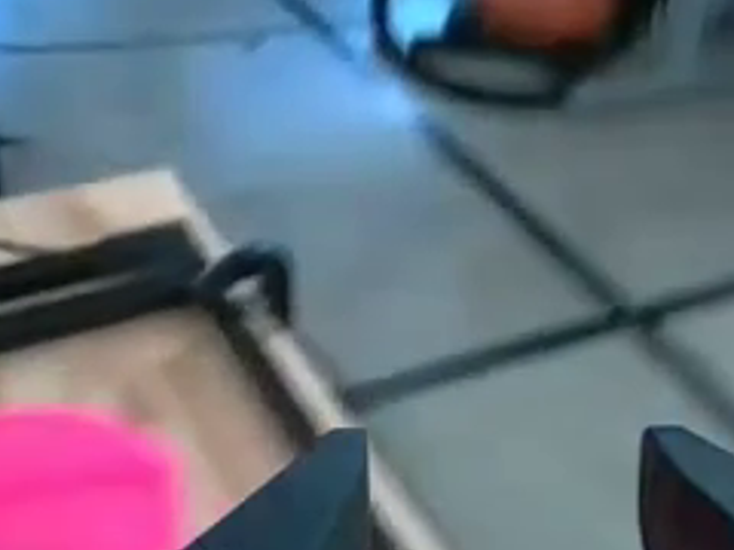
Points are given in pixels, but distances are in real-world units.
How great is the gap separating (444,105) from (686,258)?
922mm

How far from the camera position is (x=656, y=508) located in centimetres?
9.9

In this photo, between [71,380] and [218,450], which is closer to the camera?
[218,450]

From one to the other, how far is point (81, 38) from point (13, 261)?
8.528 ft

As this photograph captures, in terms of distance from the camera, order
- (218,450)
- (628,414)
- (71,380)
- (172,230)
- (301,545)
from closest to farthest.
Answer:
1. (301,545)
2. (218,450)
3. (71,380)
4. (172,230)
5. (628,414)

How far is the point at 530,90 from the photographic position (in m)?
3.023

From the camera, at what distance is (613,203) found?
2533 millimetres

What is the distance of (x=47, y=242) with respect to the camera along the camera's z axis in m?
0.777

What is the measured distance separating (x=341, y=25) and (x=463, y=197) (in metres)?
1.097

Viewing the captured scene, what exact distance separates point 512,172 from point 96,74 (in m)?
1.238

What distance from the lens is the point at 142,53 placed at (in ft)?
10.134

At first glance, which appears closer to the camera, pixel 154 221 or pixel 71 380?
pixel 71 380

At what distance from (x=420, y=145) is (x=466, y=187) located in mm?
241

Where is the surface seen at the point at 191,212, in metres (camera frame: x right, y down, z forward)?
(-0.138, -0.049, 0.809)

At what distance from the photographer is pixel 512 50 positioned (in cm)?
320.6

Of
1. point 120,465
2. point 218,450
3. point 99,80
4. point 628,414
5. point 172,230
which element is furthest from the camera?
point 99,80

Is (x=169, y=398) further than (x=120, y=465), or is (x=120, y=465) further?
(x=169, y=398)

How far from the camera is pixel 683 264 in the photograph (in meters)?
2.322

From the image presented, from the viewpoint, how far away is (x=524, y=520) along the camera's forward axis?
1646 mm

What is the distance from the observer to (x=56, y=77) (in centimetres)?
293.3

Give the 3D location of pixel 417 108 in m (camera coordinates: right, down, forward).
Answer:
(0.151, -0.481, 2.915)

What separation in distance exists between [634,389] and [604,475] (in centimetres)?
26.0

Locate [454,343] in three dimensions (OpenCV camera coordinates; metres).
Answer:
(0.181, 0.141, 2.035)
